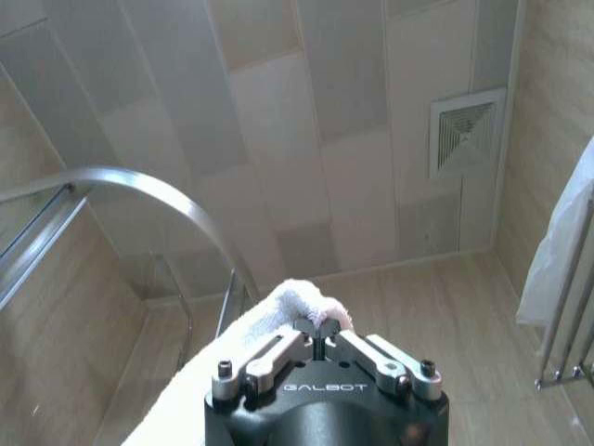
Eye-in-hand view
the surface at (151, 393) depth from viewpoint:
136cm
